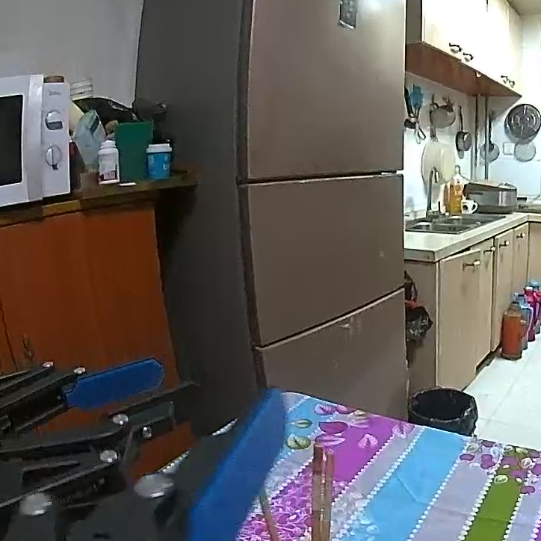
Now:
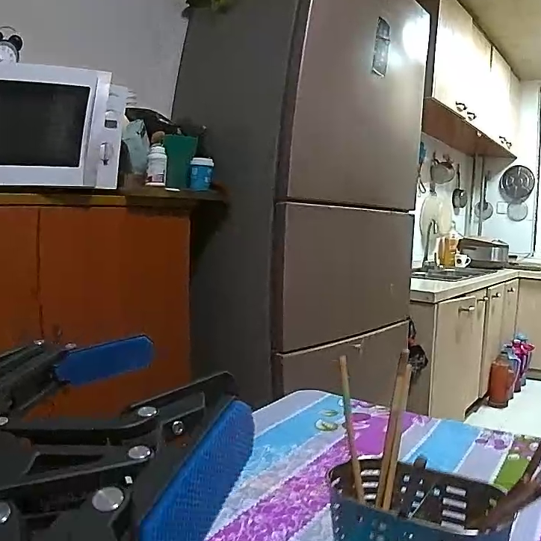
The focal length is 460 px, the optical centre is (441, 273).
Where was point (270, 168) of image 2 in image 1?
[229, 147]
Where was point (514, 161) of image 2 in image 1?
[519, 99]
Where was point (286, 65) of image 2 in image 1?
[237, 30]
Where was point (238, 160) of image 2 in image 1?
[204, 137]
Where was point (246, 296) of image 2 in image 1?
[220, 286]
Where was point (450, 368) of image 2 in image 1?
[457, 325]
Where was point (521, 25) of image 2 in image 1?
out of view
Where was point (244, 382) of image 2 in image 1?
[227, 376]
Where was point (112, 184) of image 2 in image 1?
[65, 189]
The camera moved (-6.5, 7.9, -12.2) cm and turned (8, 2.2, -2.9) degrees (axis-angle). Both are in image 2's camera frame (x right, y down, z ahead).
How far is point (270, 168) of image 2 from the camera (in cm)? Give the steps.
In image 1: (229, 147)
Lens distortion: too large to triangulate
Depth by eye ≈ 98.3 cm
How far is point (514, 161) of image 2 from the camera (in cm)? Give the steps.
In image 1: (519, 99)
Lens distortion: too large to triangulate
Depth by eye ≈ 356.5 cm
